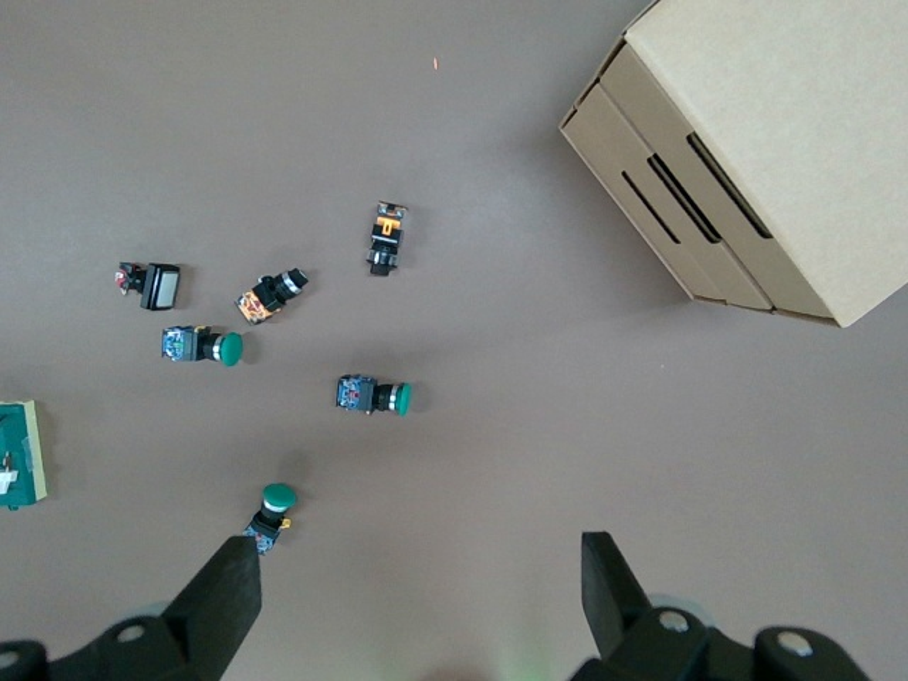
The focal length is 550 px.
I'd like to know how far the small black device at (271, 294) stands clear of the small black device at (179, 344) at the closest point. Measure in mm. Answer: 22
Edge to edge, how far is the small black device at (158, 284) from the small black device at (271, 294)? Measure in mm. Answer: 71
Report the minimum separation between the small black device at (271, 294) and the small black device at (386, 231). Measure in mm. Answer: 69
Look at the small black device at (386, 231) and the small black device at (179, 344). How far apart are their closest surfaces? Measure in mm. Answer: 165
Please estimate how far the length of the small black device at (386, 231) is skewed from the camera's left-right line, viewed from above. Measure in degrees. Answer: 77
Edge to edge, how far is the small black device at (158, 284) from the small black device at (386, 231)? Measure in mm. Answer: 212
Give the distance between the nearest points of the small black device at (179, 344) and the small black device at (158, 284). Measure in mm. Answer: 20
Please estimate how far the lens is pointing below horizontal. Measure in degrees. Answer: 81
